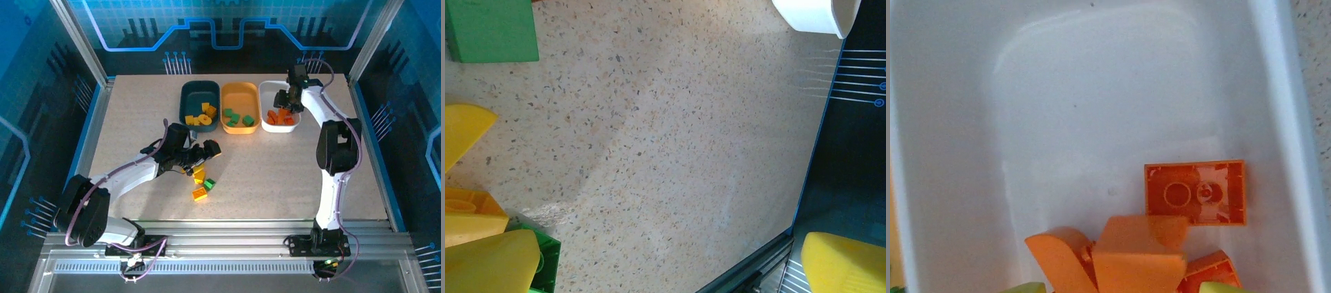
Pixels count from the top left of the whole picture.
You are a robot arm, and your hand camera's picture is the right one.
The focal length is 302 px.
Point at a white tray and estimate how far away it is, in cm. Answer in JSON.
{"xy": [940, 113], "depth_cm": 14.8}
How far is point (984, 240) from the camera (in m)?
0.166
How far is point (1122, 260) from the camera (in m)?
0.115
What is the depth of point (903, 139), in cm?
12.8
